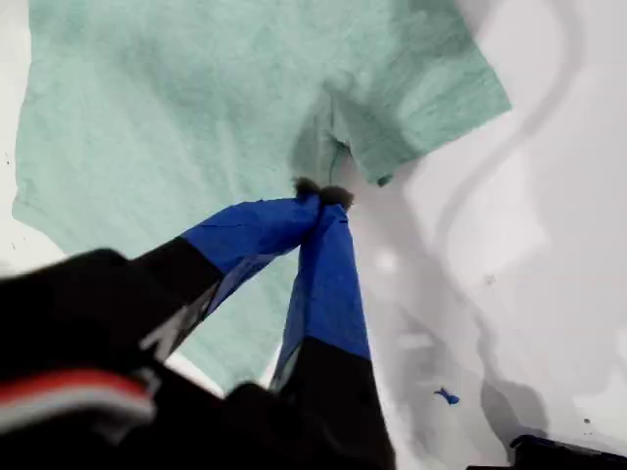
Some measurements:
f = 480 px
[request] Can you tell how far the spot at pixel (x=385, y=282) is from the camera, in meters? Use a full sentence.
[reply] In camera coordinates, the spot at pixel (x=385, y=282) has a depth of 0.291m.
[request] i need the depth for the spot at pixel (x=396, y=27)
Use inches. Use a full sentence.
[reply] The spot at pixel (x=396, y=27) sits 9.2in from the camera.
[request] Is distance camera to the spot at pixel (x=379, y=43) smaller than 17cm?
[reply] no
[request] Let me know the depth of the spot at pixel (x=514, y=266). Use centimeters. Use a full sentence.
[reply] Seen from the camera, the spot at pixel (x=514, y=266) lies at a depth of 25.9cm.
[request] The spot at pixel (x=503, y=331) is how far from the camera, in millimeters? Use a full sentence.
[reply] Seen from the camera, the spot at pixel (x=503, y=331) lies at a depth of 273mm.
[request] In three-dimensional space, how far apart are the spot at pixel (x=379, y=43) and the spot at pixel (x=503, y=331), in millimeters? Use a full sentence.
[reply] The spot at pixel (x=503, y=331) lies at a distance from the spot at pixel (x=379, y=43) of about 170mm.
